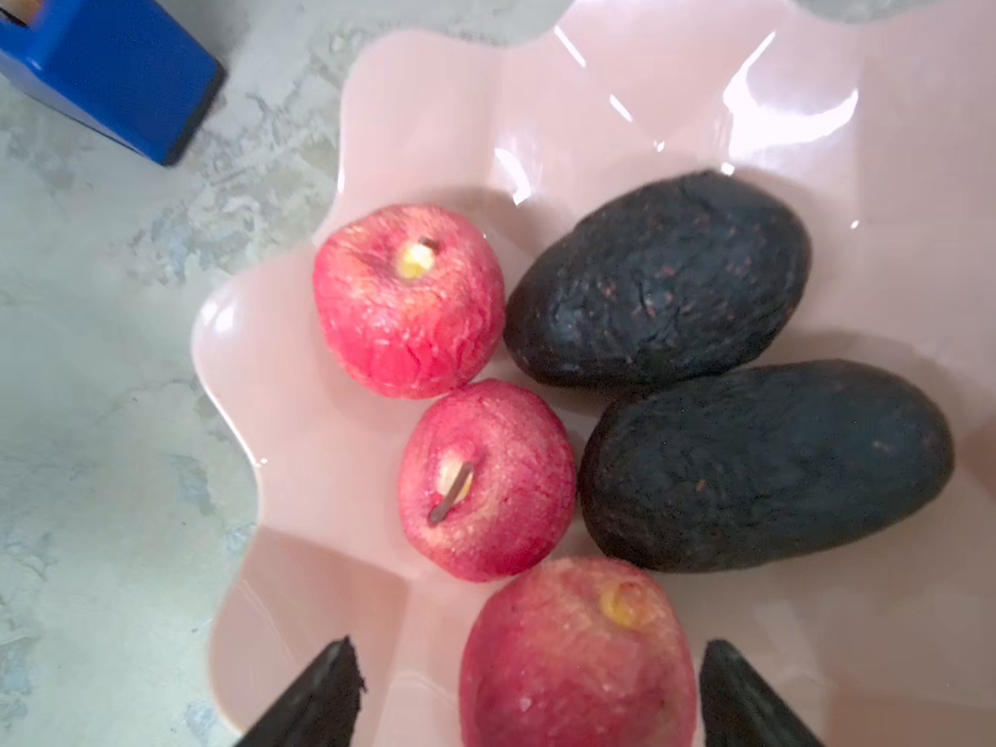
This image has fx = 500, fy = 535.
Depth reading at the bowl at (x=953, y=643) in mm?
118 millimetres
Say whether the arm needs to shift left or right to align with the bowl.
right
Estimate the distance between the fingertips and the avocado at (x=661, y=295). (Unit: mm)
89 millimetres
